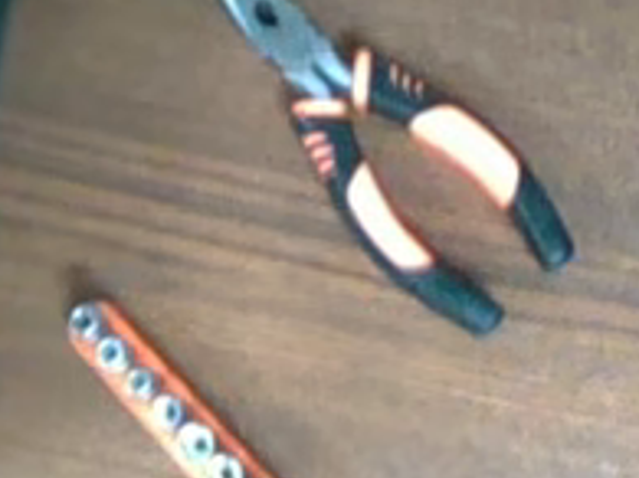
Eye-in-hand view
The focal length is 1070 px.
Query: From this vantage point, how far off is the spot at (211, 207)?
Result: Roughly 349 mm.
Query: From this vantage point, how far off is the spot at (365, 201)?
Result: Roughly 329 mm.
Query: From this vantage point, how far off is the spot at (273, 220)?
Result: Roughly 347 mm.
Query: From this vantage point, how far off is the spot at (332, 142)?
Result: Roughly 333 mm.
